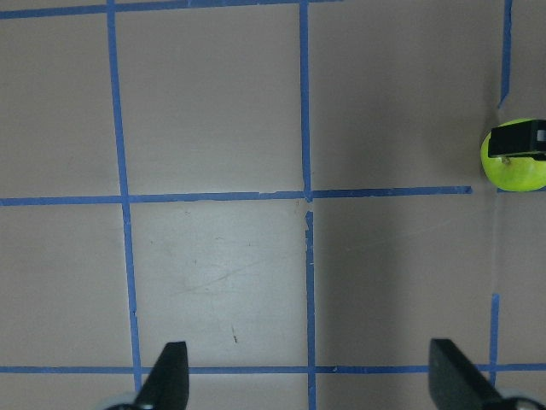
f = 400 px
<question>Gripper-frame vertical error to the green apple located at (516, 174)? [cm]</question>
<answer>6.1 cm up</answer>
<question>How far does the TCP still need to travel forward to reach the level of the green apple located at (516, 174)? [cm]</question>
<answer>Around 28.6 cm</answer>
